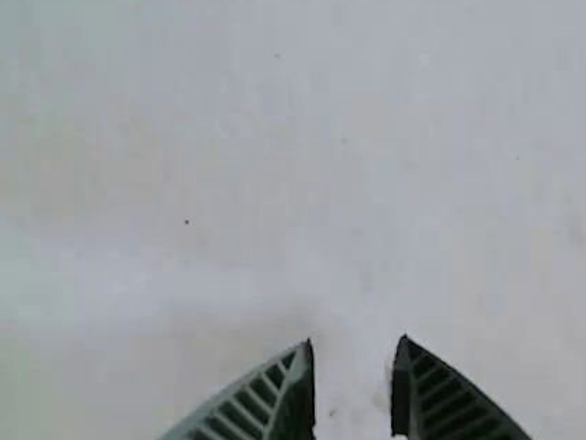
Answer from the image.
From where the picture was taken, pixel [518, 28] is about 16.5 cm away.
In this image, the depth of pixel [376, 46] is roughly 16.6 cm.
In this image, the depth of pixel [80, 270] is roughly 17.8 cm.
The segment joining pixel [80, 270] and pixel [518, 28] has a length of 13.4 cm.
